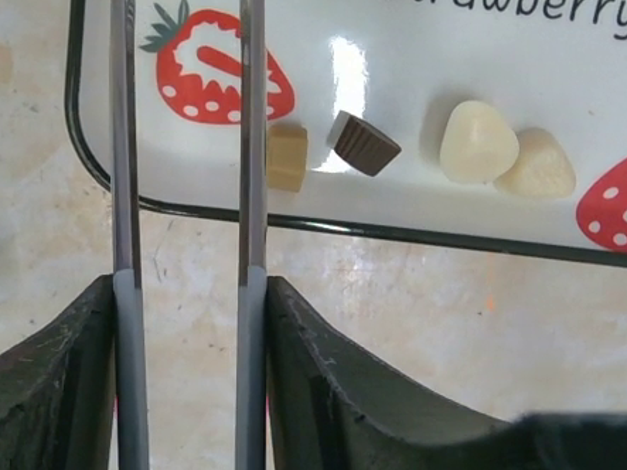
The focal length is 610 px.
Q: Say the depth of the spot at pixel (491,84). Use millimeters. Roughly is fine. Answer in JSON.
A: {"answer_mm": 272}
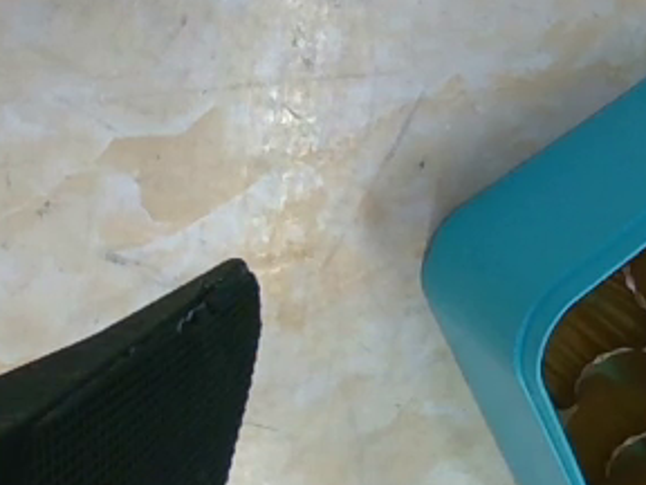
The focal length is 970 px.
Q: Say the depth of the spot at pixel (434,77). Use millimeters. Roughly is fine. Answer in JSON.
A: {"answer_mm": 280}
